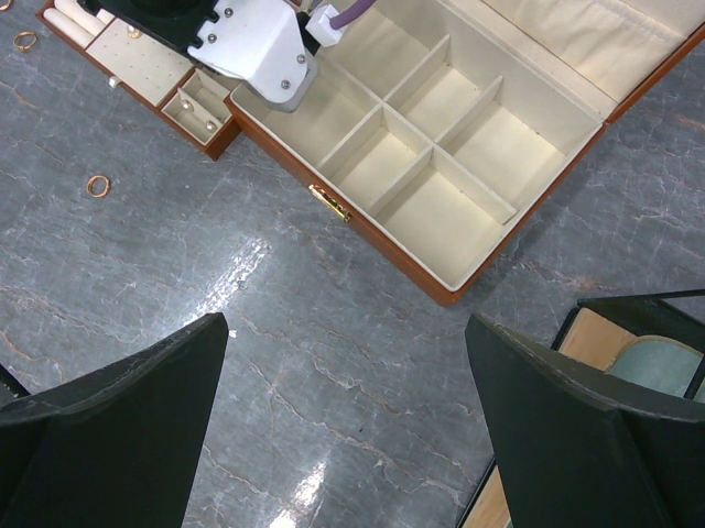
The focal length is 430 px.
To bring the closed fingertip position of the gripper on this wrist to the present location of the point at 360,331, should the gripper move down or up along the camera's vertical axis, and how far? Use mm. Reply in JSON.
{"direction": "down", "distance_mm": 34}

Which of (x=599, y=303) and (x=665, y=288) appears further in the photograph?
(x=665, y=288)

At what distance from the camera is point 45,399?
3.12 inches

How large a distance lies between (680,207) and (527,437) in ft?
1.17

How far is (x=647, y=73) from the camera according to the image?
0.926 ft

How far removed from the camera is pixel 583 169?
1.191ft

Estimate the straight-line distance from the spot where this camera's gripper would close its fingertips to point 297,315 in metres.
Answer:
0.21

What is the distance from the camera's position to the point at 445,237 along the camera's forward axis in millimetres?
355

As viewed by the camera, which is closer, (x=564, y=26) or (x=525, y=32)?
(x=564, y=26)

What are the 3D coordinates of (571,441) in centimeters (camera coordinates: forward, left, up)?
(8.1, -4.2, -3.3)

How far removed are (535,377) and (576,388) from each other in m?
0.01

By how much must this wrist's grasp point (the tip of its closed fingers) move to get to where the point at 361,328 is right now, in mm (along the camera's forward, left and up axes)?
(204, -11, -31)

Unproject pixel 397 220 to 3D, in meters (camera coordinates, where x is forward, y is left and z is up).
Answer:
(0.359, -0.039, 0.037)

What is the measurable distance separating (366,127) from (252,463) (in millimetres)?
285

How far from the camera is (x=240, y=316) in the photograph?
1.180 feet

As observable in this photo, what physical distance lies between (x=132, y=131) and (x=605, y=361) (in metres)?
0.44

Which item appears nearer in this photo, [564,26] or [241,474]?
[564,26]

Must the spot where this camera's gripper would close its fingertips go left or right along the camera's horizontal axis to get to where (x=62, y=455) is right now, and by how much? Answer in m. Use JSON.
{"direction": "left", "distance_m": 0.043}

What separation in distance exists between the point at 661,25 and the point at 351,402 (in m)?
0.33

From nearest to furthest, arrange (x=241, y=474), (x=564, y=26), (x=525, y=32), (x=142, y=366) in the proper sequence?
(x=142, y=366), (x=564, y=26), (x=525, y=32), (x=241, y=474)

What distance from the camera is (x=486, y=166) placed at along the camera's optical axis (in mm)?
362

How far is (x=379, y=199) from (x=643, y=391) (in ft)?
0.86

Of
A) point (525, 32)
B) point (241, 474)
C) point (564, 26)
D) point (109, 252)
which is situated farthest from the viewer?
point (109, 252)

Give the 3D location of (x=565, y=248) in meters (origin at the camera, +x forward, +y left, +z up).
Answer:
(0.354, -0.178, 0.014)

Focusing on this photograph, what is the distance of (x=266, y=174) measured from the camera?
377 millimetres

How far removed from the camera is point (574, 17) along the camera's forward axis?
28.6 centimetres

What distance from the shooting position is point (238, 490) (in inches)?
13.37
